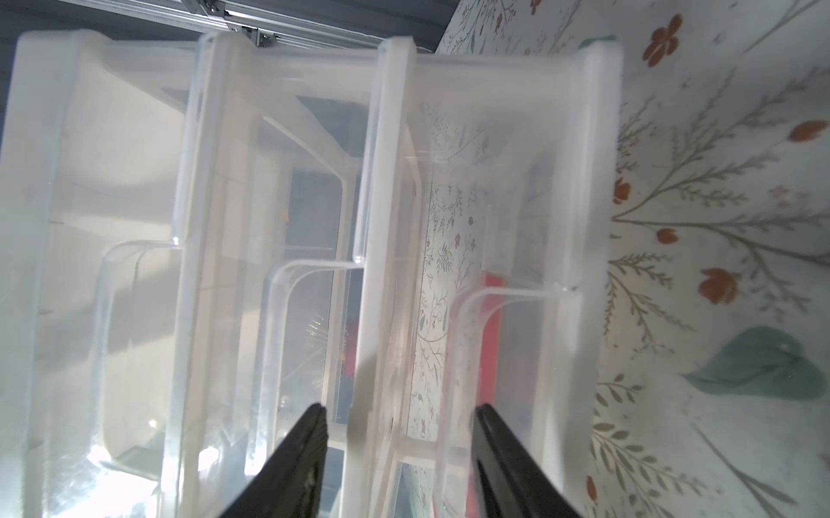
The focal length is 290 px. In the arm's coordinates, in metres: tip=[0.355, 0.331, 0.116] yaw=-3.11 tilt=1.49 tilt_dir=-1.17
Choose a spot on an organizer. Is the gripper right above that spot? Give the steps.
Organizer: at (211, 232)
Where the gripper would land: (663, 440)
Gap right in the image ≈ 0.016 m (measured parallel to the ground, though from here the point appears left of the landing spot)
Gap up in the image ≈ 0.049 m
Image right, in the arm's axes = (cos(yaw), sin(yaw)) = (cos(-3.11), sin(-3.11)) = (-1.000, -0.032)
Image up, in the arm's axes = (-sin(yaw), cos(yaw)) = (0.032, -1.000)
Move = gap right * image right + gap up * image up = 0.016 * (-1.000, -0.032) + 0.049 * (0.032, -1.000) = (-0.014, -0.050) m
Target = tip + move = (0.355, 0.331) + (-0.014, -0.050) = (0.341, 0.281) m
Distance to move = sqrt((-0.014)^2 + (-0.050)^2) = 0.052 m
Lined up (within 0.02 m)? 0.052 >= 0.02, so no
